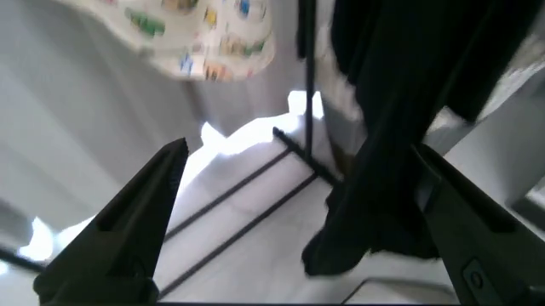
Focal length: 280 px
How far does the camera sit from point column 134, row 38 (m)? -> about 0.383 m
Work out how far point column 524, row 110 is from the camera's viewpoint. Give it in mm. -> about 1090 mm
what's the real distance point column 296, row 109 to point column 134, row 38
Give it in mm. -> about 749 mm
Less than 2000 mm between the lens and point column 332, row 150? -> yes
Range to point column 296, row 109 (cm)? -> about 107.2 cm
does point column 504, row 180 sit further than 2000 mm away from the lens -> no
